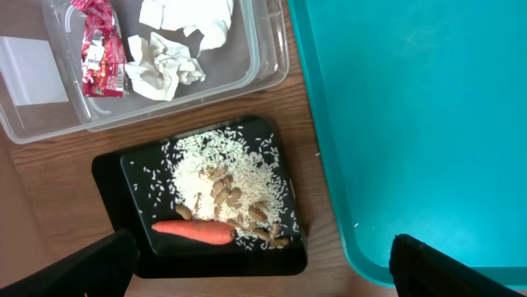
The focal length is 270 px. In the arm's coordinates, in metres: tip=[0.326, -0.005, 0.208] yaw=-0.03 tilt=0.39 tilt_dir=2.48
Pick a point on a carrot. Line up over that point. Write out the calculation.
Carrot: at (212, 232)
Where the gripper would land: (324, 140)
Error right in the image ≈ -0.135 m
Error up in the image ≈ -0.129 m
Image right, in the arm's axes = (cos(yaw), sin(yaw)) = (cos(-0.03), sin(-0.03)) = (1.000, -0.030)
Image up, in the arm's axes = (-sin(yaw), cos(yaw)) = (0.030, 1.000)
Move = error right × image right + error up × image up = -0.135 × (1.000, -0.030) + (-0.129) × (0.030, 1.000) = (-0.139, -0.125) m
Goal = tip + move = (0.326, -0.005) + (-0.139, -0.125) = (0.187, -0.130) m
Distance to move = √((-0.139)² + (-0.125)²) = 0.187 m
Lined up before moving (within 0.02 m)? 0.187 ≥ 0.02, so no
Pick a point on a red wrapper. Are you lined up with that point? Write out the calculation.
Red wrapper: at (103, 57)
Where the gripper would land: (324, 140)
Error right in the image ≈ -0.272 m
Error up in the image ≈ 0.089 m
Image right, in the arm's axes = (cos(yaw), sin(yaw)) = (cos(-0.03), sin(-0.03)) = (1.000, -0.030)
Image up, in the arm's axes = (-sin(yaw), cos(yaw)) = (0.030, 1.000)
Move = error right × image right + error up × image up = -0.272 × (1.000, -0.030) + 0.089 × (0.030, 1.000) = (-0.269, 0.097) m
Goal = tip + move = (0.326, -0.005) + (-0.269, 0.097) = (0.057, 0.092) m
Distance to move = √((-0.269)² + 0.097²) = 0.286 m
Lined up (within 0.02 m)? 0.286 ≥ 0.02, so no
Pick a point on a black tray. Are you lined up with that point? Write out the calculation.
Black tray: at (176, 256)
Where the gripper would land: (324, 140)
Error right in the image ≈ -0.210 m
Error up in the image ≈ -0.195 m
Image right, in the arm's axes = (cos(yaw), sin(yaw)) = (cos(-0.03), sin(-0.03)) = (1.000, -0.030)
Image up, in the arm's axes = (-sin(yaw), cos(yaw)) = (0.030, 1.000)
Move = error right × image right + error up × image up = -0.210 × (1.000, -0.030) + (-0.195) × (0.030, 1.000) = (-0.216, -0.189) m
Goal = tip + move = (0.326, -0.005) + (-0.216, -0.189) = (0.110, -0.194) m
Distance to move = √((-0.216)² + (-0.189)²) = 0.287 m
Lined up (within 0.02 m)? 0.287 ≥ 0.02, so no
